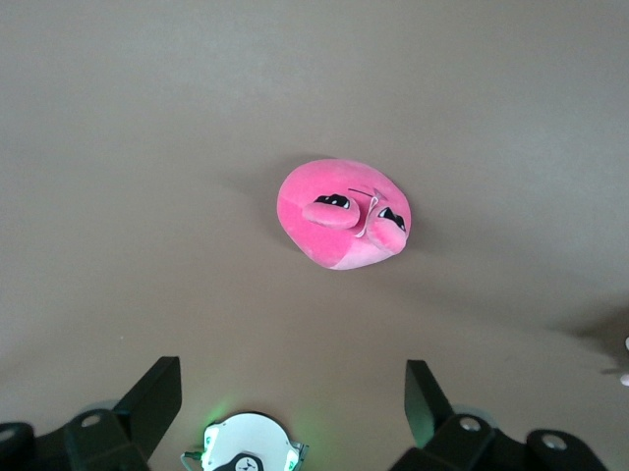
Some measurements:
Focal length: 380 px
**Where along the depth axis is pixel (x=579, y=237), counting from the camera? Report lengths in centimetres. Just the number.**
57.9

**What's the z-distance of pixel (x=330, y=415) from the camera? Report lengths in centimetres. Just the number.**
69.8

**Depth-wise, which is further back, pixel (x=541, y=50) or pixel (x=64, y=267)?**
pixel (x=64, y=267)

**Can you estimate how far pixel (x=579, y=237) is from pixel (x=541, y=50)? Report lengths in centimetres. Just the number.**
28.1

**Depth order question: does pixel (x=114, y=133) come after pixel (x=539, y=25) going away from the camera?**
yes

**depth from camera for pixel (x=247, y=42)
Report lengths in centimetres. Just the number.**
53.5

